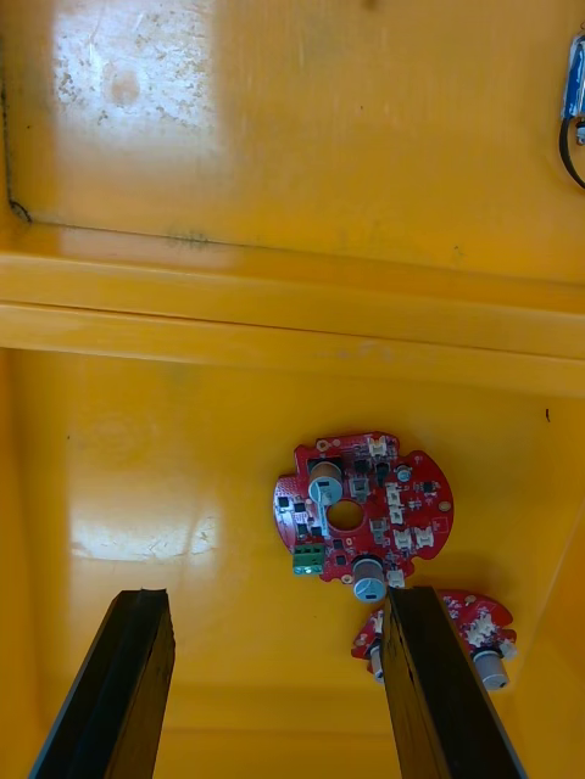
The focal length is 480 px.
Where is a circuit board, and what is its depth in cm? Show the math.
Position in the image: (362, 510)
Endpoints: (274, 509), (452, 509)
Span in the image = 452 - 274 = 178 px
Real span ~ 9.1 cm
Depth = focal length * real span / span in the image = 480 * 9.1 / 178 = 24.5 cm
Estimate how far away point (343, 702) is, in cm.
30.7
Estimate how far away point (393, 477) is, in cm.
23.7
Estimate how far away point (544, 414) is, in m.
0.24
